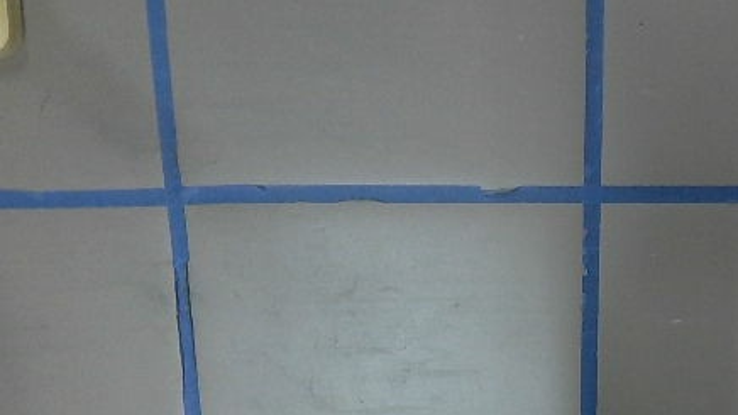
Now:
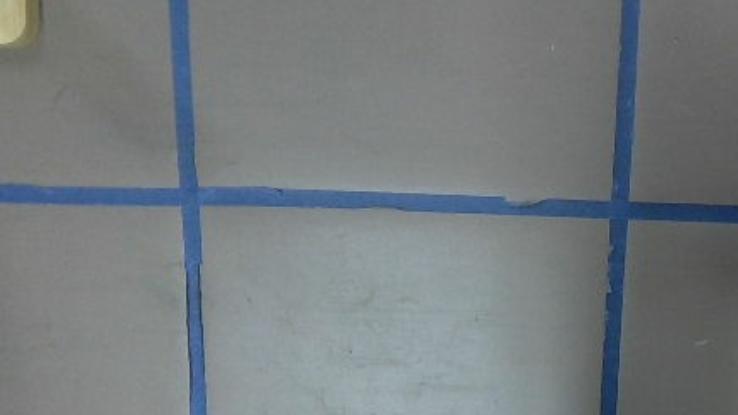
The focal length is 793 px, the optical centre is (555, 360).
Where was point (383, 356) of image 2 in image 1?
[368, 345]
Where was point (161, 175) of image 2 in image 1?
[146, 176]
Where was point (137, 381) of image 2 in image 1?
[132, 377]
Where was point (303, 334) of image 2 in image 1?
[290, 326]
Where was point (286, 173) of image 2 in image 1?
[267, 170]
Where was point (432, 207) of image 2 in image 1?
[410, 198]
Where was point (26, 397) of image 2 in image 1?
[25, 396]
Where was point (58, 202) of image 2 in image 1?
[47, 206]
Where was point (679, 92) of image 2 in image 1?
[646, 76]
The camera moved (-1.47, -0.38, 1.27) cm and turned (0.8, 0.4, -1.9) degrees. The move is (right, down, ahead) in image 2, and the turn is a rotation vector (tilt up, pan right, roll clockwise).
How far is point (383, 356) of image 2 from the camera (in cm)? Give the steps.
In image 1: (368, 345)
Lens distortion: small
Without the rotation = (368, 345) rotated by (-0.8, -0.4, 1.9) degrees = (363, 350)
Disparity in x = 363 - 383 = -20 px
Pixels from centre = 363 - 555 = -192 px
Depth = (focal length * move right - pixels from centre * move ahead) / disparity = (793 * (-1.47) - (-192) * 1.27) / (-20) = (-1165.71 - (-243.84)) / (-20) = -921.87 / (-20) = 46.1 cm
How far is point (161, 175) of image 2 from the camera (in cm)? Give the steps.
In image 1: (146, 176)
Lens distortion: small
Without the rotation = (146, 176) rotated by (-0.8, -0.4, 1.9) degrees = (146, 173)
Disparity in x = 146 - 161 = -15 px
Pixels from centre = 146 - 555 = -409 px
Depth = (focal length * move right - pixels from centre * move ahead) / disparity = (793 * (-1.47) - (-409) * 1.27) / (-15) = (-1165.71 - (-519.43)) / (-15) = -646.28 / (-15) = 43.1 cm
